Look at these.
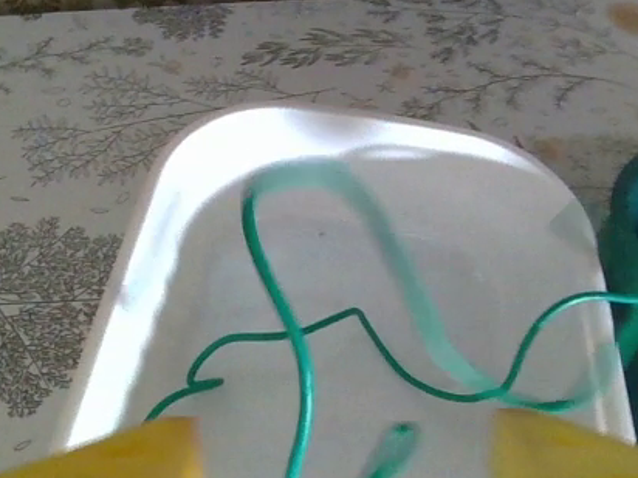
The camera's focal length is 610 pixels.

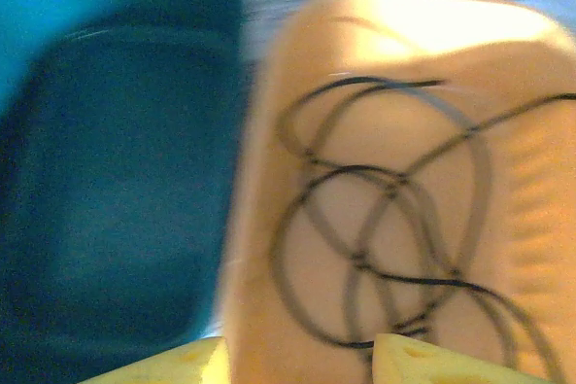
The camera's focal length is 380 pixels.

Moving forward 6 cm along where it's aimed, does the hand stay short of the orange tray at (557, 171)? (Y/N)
Y

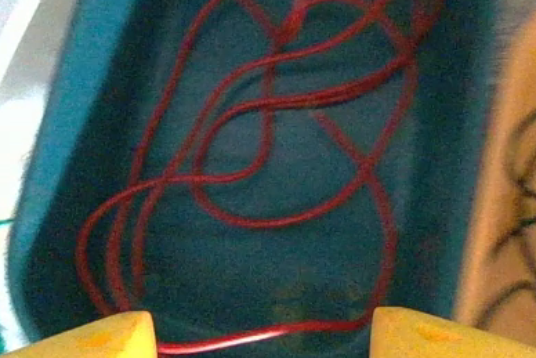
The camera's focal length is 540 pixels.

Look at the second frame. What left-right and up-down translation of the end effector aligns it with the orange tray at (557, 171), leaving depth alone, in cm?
Right: 13.5 cm; up: 0.7 cm

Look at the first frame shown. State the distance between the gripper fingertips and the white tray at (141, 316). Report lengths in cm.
13.1 cm

